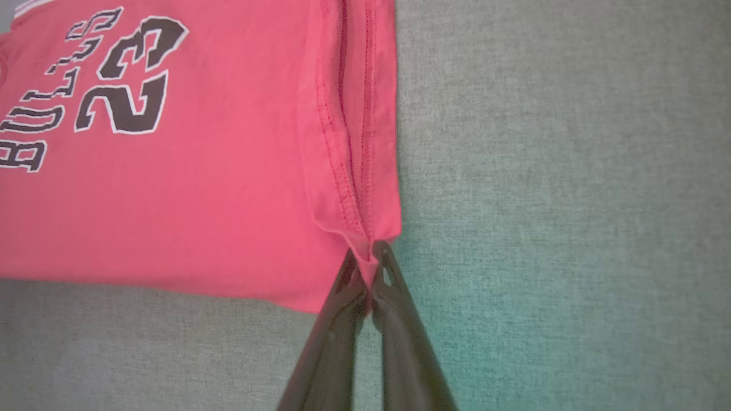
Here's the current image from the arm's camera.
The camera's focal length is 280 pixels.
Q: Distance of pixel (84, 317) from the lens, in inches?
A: 7.1 in
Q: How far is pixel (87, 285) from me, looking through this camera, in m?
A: 0.180 m
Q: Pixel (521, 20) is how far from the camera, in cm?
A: 13.8 cm
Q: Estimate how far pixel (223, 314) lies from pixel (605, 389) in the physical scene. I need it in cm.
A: 18.3 cm
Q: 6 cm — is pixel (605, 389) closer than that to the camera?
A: no
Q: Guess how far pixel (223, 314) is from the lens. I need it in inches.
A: 6.1 in
